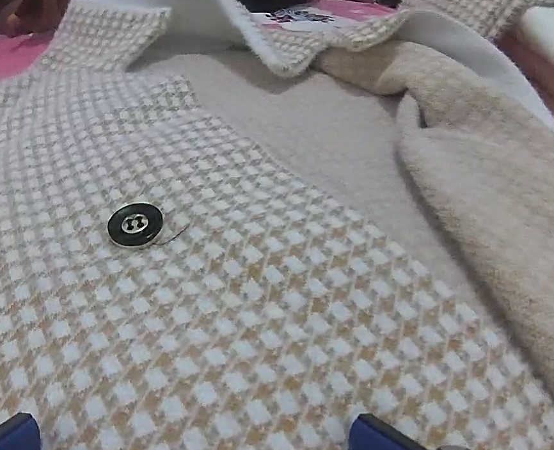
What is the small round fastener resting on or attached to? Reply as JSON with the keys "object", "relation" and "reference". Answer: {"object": "button", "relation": "on", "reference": "checked garment"}
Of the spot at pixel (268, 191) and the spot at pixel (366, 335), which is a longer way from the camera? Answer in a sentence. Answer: My answer is the spot at pixel (268, 191).
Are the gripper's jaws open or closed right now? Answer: They are open.
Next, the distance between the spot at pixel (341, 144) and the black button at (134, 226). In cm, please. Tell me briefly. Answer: Around 15.9 cm.
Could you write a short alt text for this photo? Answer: A beige and white checked garment with a collar lies spread out in front of a gripper.
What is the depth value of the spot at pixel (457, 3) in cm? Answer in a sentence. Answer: The depth is 43.0 cm.
